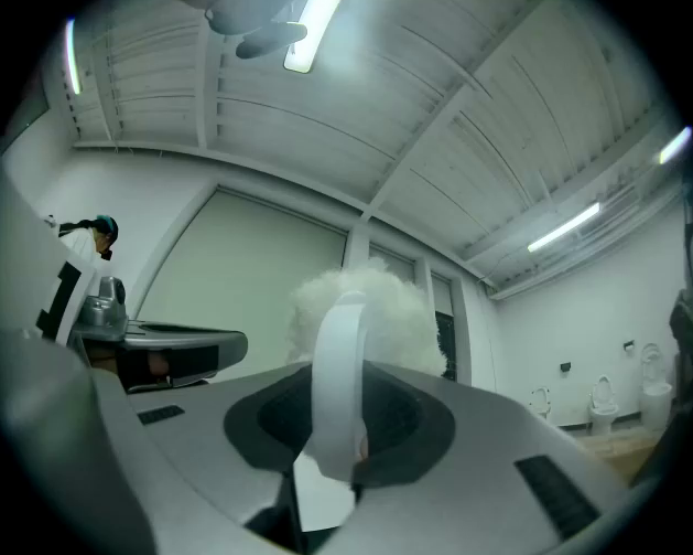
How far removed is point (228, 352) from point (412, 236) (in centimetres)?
240.3

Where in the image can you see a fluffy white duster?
[370, 309]

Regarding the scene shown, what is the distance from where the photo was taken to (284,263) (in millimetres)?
1492

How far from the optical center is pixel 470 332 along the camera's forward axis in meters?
2.051

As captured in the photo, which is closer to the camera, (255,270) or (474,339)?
(255,270)

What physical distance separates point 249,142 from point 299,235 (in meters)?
1.156

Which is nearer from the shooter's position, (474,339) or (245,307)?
(245,307)

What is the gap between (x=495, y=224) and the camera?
1.804 m

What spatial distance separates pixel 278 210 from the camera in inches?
65.62

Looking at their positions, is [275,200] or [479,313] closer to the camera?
[275,200]

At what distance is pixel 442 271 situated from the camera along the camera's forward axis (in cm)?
245.3

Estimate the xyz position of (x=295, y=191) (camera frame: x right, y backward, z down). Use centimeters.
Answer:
(-54.0, -161.6, -91.3)

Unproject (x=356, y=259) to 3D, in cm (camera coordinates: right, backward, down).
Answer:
(9.9, -165.5, -17.6)

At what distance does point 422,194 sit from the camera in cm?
170.1

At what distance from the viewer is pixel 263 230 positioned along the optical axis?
1.515 metres

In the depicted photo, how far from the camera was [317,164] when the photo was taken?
1.538m

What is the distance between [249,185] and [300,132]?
73.3cm

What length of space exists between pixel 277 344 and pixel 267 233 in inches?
40.79
